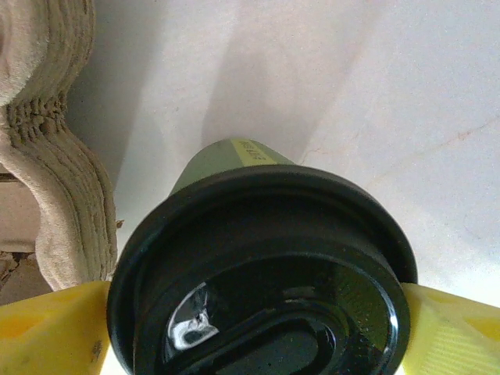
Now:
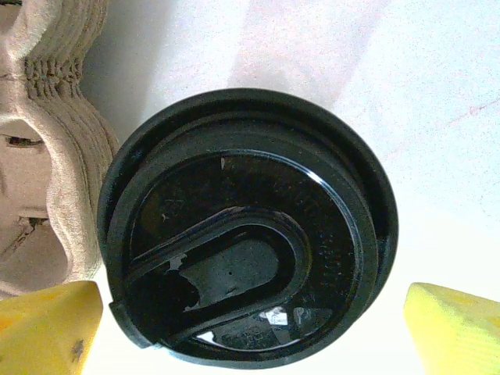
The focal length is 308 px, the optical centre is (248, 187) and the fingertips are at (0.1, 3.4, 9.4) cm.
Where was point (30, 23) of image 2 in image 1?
[13, 71]
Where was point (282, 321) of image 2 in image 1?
out of view
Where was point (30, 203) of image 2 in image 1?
[12, 237]
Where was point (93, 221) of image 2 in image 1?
[86, 266]
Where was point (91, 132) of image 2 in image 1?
[80, 172]
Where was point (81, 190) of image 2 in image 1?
[74, 239]
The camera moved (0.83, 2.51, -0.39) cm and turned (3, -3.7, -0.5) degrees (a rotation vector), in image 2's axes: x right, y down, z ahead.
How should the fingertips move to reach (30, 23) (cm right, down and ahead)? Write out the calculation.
In image 1: (13, 71)
Lens distortion: small
Without the rotation = (13, 71) rotated by (-3, 3.7, 0.5) degrees = (48, 92)
Parallax in y = 92 - 23 = 69 px
Pixels from centre = 92 - 187 = -95 px
Depth = (focal length * move down - pixels from centre * move ahead) / parallax = (308 * 2.51 - (-95) * (-0.39)) / 69 = (773.08 - 37.05) / 69 = 736.03 / 69 = 10.7 cm
Right of the camera ≈ -7.7 cm
Down from the camera ≈ -5.8 cm
From the fingertips = (right, down, depth) - fingertips = (-7.7, -5.8, 10.7) - (0.1, 3.4, 9.4) = (-7.8, -9.2, 1.3) cm
Would closing now pinch that exact spot? no
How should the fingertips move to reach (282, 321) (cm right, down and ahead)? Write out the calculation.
In image 1: out of view, so can't triangulate
Estimated depth ≈ 8.6 cm
Right of the camera = (x - centre x) * depth / focal length = (282 - 248) * 8.6 / 308 = 0.9 cm
Down from the camera = (y - centre y) * depth / focal length = (321 - 187) * 8.6 / 308 = 3.7 cm
From the fingertips = (right, down, depth) - fingertips = (0.9, 3.7, 8.6) - (0.1, 3.4, 9.4) = (0.8, 0.3, -0.8) cm
Would closing now pinch that exact spot? yes
